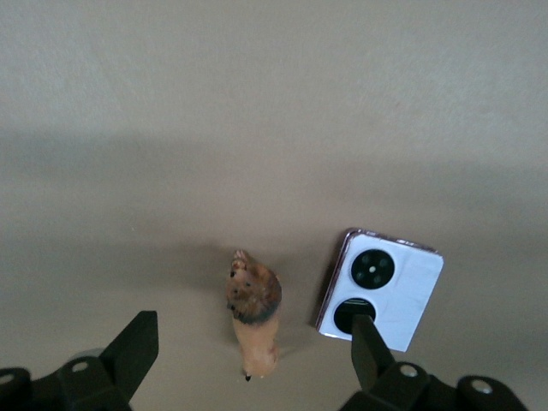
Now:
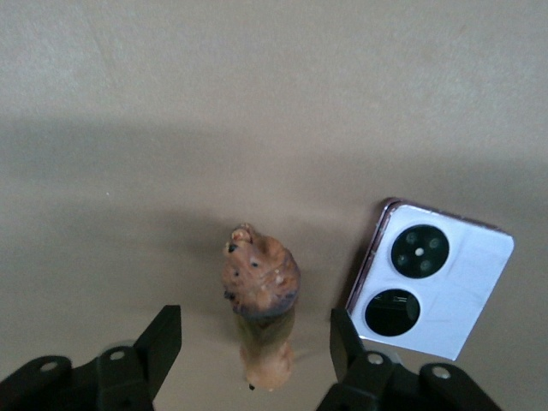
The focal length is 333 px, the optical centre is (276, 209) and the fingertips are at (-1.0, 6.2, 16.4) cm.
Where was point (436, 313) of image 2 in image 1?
[388, 316]
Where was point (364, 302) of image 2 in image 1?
[333, 308]
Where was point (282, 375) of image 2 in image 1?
[270, 365]
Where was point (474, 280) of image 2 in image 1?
[415, 289]
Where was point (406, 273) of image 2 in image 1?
[363, 285]
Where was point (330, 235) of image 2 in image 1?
[306, 256]
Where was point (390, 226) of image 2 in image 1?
[350, 250]
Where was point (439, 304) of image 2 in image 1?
[390, 308]
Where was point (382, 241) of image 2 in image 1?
[344, 262]
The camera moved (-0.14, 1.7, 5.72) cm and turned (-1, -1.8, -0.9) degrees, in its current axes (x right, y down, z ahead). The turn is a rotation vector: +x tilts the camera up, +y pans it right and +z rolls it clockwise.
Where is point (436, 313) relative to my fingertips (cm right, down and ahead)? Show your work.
Same point in image 1: (388, 316)
Lens distortion: small
Corrected for the turn = (388, 316) rotated by (1, 1.8, 0.9) degrees = (397, 313)
Disparity in x = 397 - 436 = -39 px
Pixels from centre = 397 - 276 = 121 px
Depth = (focal length * move right - pixels from centre * move ahead) / disparity = (333 * (-0.14) - 121 * 5.72) / (-39) = (-46.62 - 692.12) / (-39) = -738.74 / (-39) = 18.9 cm
Right of the camera = (x - centre x) * depth / focal length = (436 - 276) * 18.9 / 333 = 9.1 cm
Down from the camera = (y - centre y) * depth / focal length = (313 - 209) * 18.9 / 333 = 5.9 cm
From the fingertips = (right, down, depth) - fingertips = (9.1, 5.9, 18.9) - (-1.0, 6.2, 16.4) = (10.1, -0.3, 2.5) cm
Would closing now pinch that exact spot? no
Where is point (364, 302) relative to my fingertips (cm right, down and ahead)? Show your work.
Same point in image 1: (333, 308)
Lens distortion: small
Corrected for the turn = (333, 308) rotated by (1, 1.8, 0.9) degrees = (342, 303)
Disparity in x = 342 - 364 = -22 px
Pixels from centre = 342 - 276 = 66 px
Depth = (focal length * move right - pixels from centre * move ahead) / disparity = (333 * (-0.14) - 66 * 5.72) / (-22) = (-46.62 - 377.52) / (-22) = -424.14 / (-22) = 19.3 cm
Right of the camera = (x - centre x) * depth / focal length = (364 - 276) * 19.3 / 333 = 5.1 cm
Down from the camera = (y - centre y) * depth / focal length = (302 - 209) * 19.3 / 333 = 5.4 cm
From the fingertips = (right, down, depth) - fingertips = (5.1, 5.4, 19.3) - (-1.0, 6.2, 16.4) = (6.1, -0.8, 2.9) cm
Would closing now pinch that exact spot? no
